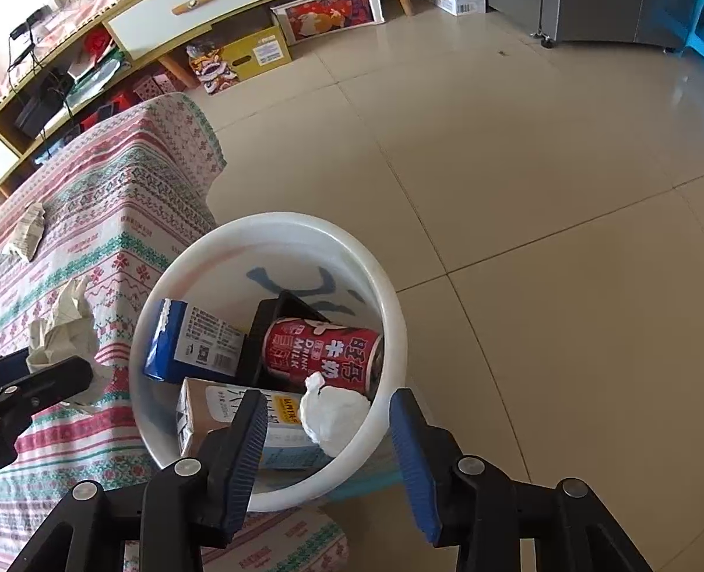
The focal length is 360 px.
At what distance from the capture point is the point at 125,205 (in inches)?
10.79

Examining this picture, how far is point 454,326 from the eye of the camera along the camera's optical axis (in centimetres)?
49.2

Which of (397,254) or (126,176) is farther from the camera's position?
(397,254)

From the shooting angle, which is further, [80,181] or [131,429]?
[80,181]

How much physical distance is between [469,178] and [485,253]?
15.6cm

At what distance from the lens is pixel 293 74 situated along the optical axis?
85.7cm

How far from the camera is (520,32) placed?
824 millimetres

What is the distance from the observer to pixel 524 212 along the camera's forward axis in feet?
1.809

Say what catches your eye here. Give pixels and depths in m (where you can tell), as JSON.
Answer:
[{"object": "red can", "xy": [321, 353], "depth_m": 0.243}, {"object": "packet", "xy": [27, 233], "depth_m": 0.275}, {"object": "tissue wad", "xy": [333, 411]}, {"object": "black tray", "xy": [281, 312], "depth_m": 0.279}, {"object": "bin", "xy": [269, 230], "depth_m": 0.237}, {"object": "blue carton", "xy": [190, 344], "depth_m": 0.226}]

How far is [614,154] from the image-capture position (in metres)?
0.575

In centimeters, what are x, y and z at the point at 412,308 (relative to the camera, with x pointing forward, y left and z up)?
(51.4, -8.8, -3.2)

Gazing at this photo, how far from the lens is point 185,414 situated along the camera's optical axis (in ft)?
0.628

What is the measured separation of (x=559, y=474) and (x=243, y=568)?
0.404 meters

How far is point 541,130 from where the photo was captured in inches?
24.71

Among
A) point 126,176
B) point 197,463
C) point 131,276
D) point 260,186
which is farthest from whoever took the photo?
point 260,186

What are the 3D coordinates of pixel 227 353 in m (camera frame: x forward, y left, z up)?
(0.268, 0.098, -0.053)

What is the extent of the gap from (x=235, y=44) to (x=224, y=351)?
0.923 meters

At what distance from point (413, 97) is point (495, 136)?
21.1cm
